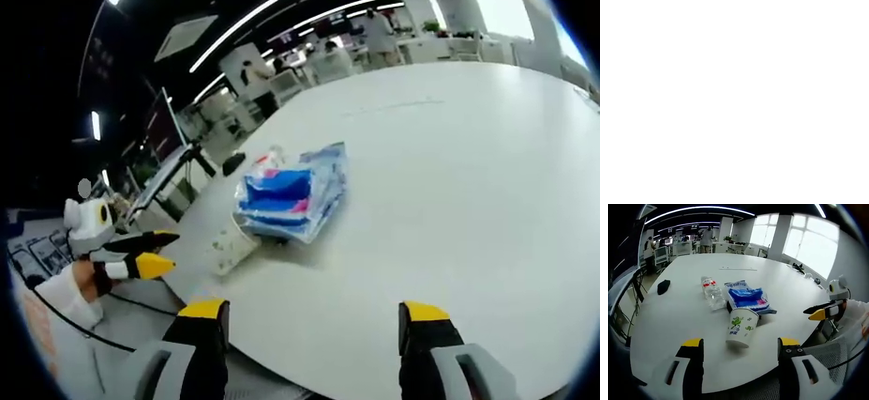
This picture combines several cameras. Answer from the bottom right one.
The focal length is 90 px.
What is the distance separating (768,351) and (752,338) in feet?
0.193

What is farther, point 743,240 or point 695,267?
point 743,240

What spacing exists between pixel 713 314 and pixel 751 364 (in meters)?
0.177

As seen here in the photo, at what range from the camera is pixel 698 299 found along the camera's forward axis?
28.5 centimetres

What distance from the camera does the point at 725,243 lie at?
271.4 centimetres

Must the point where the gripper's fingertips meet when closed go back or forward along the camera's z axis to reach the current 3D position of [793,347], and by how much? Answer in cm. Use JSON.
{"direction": "back", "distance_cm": 5.3}

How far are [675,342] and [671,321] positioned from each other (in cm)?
7.3

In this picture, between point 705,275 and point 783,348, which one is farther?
point 705,275

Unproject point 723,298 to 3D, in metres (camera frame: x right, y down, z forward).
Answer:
(-0.063, -0.010, 0.314)

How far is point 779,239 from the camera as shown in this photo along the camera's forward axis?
7.425ft

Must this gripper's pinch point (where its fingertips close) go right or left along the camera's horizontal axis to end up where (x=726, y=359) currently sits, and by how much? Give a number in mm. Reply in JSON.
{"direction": "left", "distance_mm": 30}

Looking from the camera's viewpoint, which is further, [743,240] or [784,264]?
[743,240]

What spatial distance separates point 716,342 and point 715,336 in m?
0.018

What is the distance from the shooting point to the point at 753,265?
744 mm

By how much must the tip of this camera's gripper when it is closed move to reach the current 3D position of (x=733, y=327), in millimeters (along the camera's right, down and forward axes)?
(-13, 5, 50)

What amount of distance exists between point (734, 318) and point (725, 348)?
3.08 inches

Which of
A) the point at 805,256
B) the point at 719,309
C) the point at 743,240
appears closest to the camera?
the point at 719,309

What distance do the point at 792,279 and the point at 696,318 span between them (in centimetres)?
82.1

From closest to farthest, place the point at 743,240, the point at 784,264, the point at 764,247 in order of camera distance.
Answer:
the point at 784,264, the point at 764,247, the point at 743,240

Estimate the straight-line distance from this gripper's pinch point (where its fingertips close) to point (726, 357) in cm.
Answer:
9.3

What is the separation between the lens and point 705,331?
204 mm

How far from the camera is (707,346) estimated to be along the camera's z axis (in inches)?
6.91

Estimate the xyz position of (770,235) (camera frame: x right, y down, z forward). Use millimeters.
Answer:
(1239, -2789, 2676)

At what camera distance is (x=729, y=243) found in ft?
9.861

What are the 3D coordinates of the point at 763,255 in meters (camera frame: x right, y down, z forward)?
(0.883, -1.851, 3.019)

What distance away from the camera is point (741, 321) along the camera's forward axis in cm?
18.1

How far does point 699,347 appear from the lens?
8.1 cm
